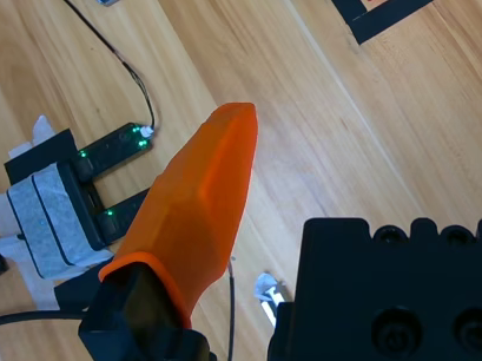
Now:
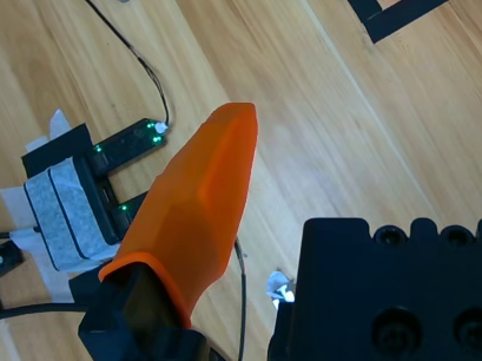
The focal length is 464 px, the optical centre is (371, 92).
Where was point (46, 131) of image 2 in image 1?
[29, 137]
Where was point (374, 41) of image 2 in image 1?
[359, 42]
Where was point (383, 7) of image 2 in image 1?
[368, 8]
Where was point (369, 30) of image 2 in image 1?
[354, 31]
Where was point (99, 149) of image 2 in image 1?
[84, 154]
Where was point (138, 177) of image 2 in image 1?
[124, 182]
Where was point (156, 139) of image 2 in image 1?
[141, 143]
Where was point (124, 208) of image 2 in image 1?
[110, 213]
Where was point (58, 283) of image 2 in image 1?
[43, 291]
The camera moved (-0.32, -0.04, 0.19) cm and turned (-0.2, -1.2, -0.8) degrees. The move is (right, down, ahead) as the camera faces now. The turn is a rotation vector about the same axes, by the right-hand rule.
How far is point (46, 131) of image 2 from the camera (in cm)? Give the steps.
Same point in image 1: (29, 137)
Lens distortion: small
With the camera's turn undone = (29, 137) rotated by (0.2, 1.2, 0.8) degrees = (43, 130)
Parallax in x = 43 - 46 = -3 px, too small to triangulate
Depth ≈ 36.3 cm
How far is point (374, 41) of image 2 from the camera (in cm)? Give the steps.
Same point in image 1: (359, 42)
Lens distortion: small
With the camera's turn undone = (359, 42) rotated by (0.2, 1.2, 0.8) degrees = (369, 40)
Parallax in x = 369 - 374 = -5 px, too small to triangulate
Depth ≈ 36.4 cm
